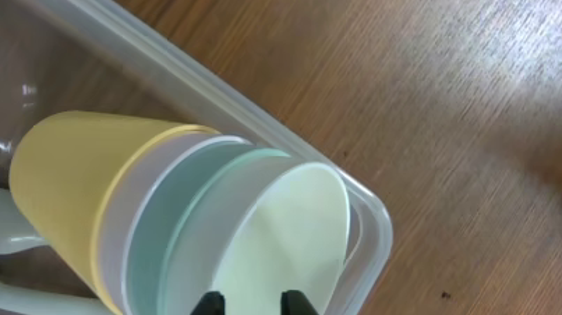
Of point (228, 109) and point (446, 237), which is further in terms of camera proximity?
point (446, 237)

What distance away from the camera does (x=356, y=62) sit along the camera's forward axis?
26.2 centimetres

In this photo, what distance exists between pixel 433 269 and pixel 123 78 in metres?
0.213

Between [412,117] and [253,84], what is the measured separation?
0.316 ft

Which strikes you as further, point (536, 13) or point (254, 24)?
point (536, 13)

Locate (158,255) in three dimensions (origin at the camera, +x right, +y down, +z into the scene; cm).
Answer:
(-3.3, 2.7, 12.2)

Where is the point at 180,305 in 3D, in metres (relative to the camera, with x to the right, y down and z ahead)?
(-0.026, 0.039, 0.117)

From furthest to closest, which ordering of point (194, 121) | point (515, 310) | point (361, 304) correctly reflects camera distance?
point (515, 310)
point (361, 304)
point (194, 121)

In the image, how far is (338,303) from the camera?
26.8cm

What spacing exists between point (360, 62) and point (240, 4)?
2.97 inches

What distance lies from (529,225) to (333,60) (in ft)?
0.532

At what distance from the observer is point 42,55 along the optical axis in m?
0.230

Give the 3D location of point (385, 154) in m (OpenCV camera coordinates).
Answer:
(0.061, -0.002, 0.270)

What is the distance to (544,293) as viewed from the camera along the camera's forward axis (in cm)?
29.7

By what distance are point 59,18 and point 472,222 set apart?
10.41 inches

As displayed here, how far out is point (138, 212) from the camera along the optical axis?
127 millimetres

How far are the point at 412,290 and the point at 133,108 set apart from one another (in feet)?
0.644

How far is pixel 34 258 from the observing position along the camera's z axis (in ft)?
0.778

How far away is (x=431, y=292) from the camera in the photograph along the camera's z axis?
282mm

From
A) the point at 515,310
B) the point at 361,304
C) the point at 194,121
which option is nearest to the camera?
the point at 194,121

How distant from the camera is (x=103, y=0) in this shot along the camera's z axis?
0.234 m

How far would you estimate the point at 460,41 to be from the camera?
27.3 centimetres
